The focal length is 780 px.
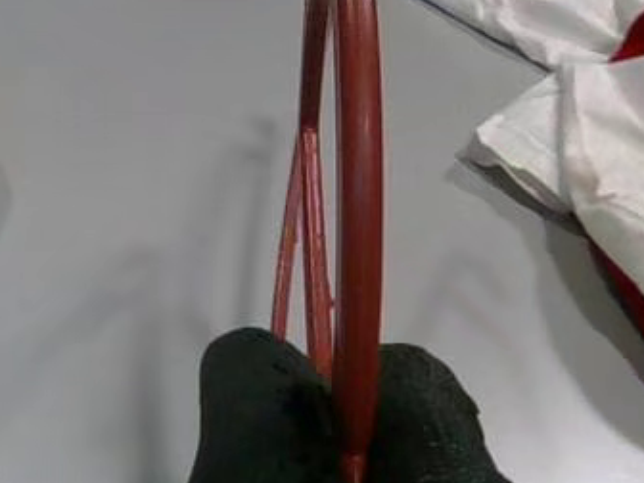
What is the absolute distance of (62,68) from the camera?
1.260ft

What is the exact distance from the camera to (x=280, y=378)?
7.6 cm

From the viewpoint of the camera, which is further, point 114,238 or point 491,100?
point 491,100

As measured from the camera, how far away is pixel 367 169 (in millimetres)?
67

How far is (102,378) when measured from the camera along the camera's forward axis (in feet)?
0.73

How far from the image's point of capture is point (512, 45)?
49.4cm

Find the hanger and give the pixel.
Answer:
(357,140)

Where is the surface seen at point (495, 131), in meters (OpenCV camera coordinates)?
(0.075, -0.048, 0.354)

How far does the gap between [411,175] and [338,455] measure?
0.29 metres

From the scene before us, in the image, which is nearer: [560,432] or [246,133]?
[560,432]

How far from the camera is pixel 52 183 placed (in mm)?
302

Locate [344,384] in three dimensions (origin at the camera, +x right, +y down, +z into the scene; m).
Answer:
(0.002, 0.013, 0.070)

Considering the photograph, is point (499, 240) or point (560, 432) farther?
point (499, 240)

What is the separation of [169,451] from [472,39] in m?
0.37

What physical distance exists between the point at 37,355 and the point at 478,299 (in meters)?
0.15

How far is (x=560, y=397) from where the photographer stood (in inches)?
9.83

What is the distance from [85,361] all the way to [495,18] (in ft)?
1.21

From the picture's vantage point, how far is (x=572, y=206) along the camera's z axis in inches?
12.80
